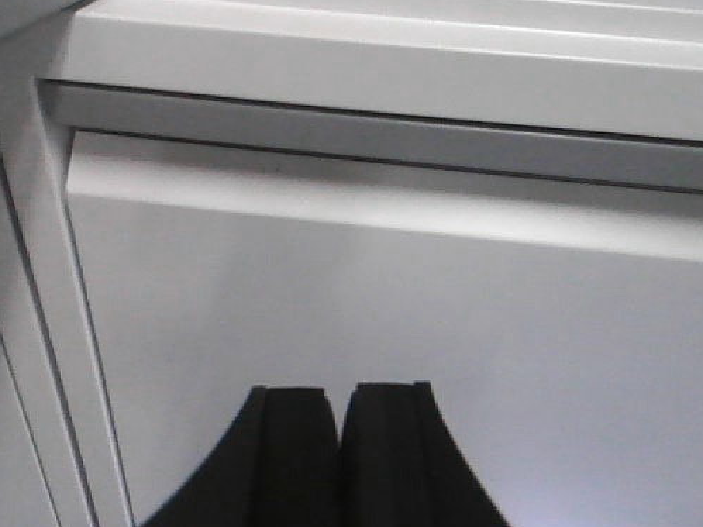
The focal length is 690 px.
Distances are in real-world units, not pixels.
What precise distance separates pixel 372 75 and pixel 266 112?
0.040 metres

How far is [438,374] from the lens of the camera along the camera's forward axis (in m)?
0.305

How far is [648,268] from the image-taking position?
0.864 feet

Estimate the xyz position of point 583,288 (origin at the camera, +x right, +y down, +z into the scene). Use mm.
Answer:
(90, 9, 271)

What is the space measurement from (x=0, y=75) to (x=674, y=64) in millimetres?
226

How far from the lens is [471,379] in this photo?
30.5cm

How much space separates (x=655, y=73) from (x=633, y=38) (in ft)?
0.065

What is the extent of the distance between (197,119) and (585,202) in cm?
14.6

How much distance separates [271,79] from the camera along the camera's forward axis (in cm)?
23.3

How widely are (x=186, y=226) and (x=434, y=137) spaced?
0.104m

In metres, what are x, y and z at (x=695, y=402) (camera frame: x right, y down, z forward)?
(0.146, 0.059, 0.300)

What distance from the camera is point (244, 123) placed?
24.6 cm

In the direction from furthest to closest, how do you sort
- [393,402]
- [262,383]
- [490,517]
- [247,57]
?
[262,383], [247,57], [393,402], [490,517]

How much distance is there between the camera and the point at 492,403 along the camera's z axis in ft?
1.027

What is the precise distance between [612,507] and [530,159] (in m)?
0.200

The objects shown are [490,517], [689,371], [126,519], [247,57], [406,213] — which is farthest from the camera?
[126,519]

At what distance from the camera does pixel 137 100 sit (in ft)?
0.807

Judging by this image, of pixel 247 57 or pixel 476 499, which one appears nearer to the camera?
pixel 476 499

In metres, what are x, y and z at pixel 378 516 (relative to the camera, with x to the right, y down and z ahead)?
(0.003, 0.029, 0.081)

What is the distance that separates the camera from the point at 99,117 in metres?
0.252

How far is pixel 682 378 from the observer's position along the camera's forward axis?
0.293m

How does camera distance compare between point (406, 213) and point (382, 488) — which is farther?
point (406, 213)
